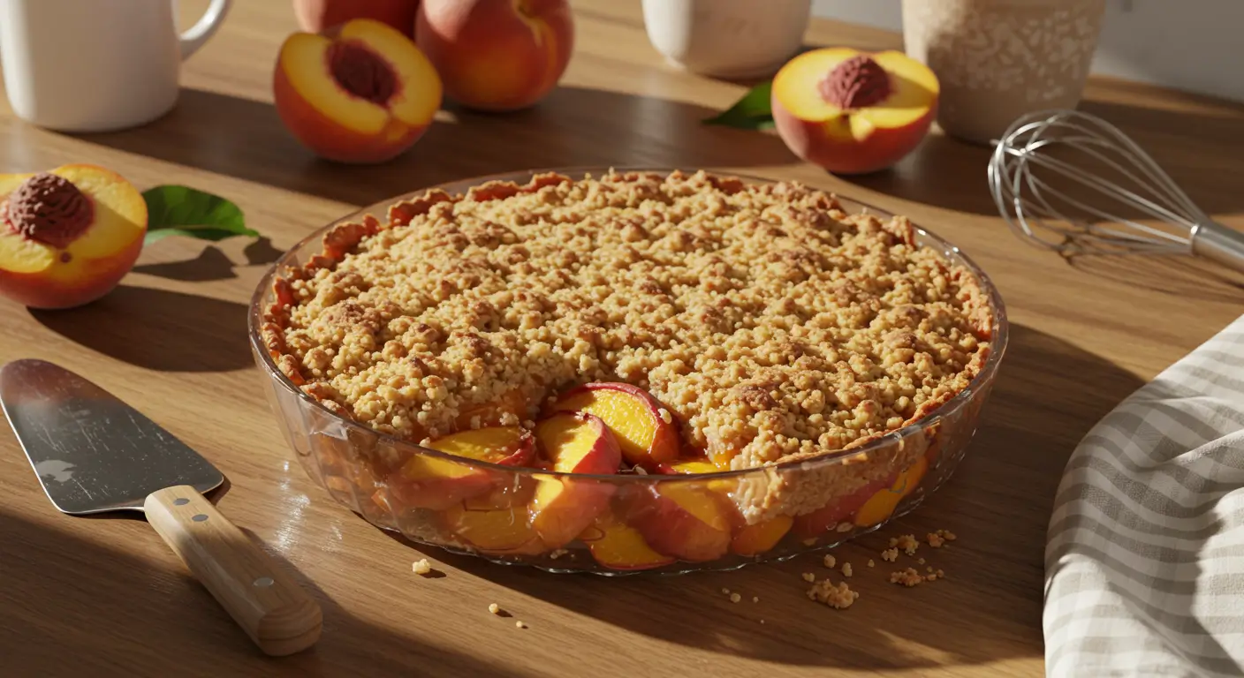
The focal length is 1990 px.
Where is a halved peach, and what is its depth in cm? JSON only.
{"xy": [356, 91], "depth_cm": 98.8}
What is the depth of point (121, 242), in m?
0.831
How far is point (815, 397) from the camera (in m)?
0.699
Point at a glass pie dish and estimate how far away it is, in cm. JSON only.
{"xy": [634, 498], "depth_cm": 64.0}
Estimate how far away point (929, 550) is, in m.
0.701
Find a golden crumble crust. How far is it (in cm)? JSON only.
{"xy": [634, 311], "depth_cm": 76.1}
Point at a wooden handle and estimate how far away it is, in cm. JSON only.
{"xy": [235, 571], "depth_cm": 64.0}
